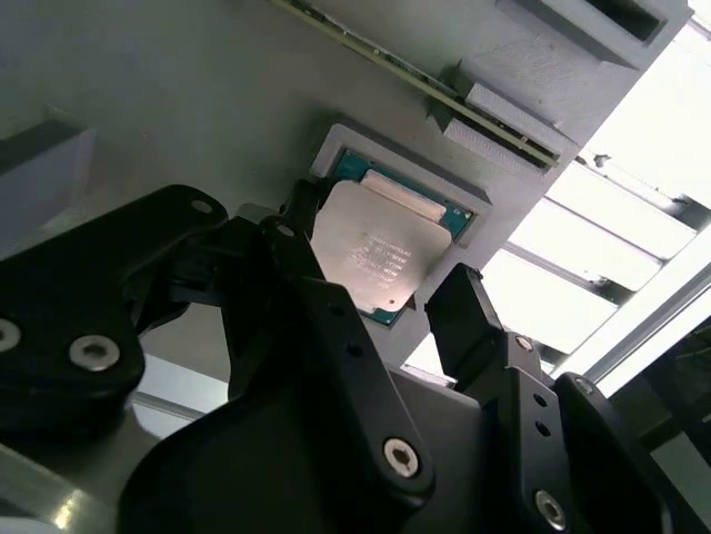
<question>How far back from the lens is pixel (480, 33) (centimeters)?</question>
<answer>12.3 centimeters</answer>
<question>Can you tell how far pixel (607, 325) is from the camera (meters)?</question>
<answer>0.189 meters</answer>
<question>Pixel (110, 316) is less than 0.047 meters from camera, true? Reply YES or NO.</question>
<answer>NO</answer>
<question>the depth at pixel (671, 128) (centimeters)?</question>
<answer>14.4 centimeters</answer>
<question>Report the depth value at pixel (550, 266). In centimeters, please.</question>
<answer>17.5 centimeters</answer>
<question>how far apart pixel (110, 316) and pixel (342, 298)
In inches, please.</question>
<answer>1.7 inches</answer>
